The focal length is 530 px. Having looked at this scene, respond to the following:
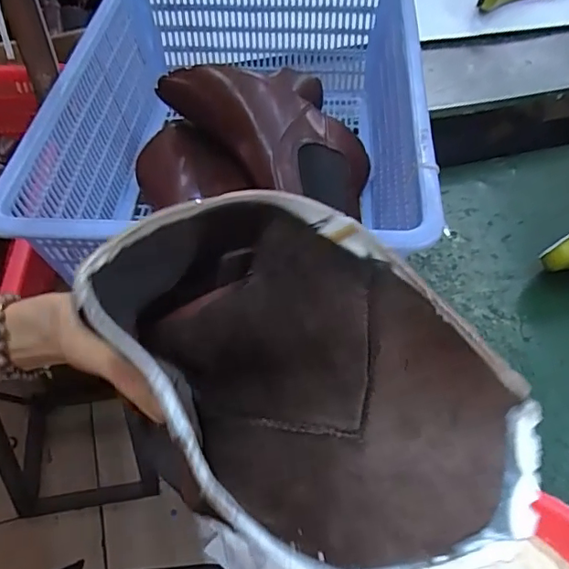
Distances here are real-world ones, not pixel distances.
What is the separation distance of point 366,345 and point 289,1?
24.12 inches

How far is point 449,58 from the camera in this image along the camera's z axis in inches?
35.55

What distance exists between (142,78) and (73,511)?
92.8 cm

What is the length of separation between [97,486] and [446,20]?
1168 millimetres

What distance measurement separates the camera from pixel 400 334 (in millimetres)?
247

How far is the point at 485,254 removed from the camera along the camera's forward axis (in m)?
0.672

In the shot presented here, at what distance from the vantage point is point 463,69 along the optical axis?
2.916 feet

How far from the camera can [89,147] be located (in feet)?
1.922

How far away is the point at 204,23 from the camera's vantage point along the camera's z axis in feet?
2.467

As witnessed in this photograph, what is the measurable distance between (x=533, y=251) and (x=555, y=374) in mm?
176

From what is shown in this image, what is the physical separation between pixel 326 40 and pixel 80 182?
39.4cm

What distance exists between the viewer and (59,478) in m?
1.190

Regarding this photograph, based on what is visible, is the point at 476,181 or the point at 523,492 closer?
the point at 523,492

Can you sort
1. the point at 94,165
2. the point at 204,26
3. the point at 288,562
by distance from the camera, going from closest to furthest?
1. the point at 288,562
2. the point at 94,165
3. the point at 204,26

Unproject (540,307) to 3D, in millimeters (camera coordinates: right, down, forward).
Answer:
(297, 29, 618)

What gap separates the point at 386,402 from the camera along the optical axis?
0.259 m

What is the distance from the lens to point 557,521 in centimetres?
35.1

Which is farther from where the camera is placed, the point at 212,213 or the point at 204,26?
the point at 204,26

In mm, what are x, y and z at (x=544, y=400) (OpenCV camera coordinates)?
(264, 119, 533)

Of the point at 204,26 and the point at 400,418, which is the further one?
the point at 204,26

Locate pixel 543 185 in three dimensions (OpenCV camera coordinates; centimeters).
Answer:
(35.9, -13.4, 75.0)

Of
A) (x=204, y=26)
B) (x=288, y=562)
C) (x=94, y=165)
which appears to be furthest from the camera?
(x=204, y=26)

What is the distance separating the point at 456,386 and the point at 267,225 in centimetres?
12.1
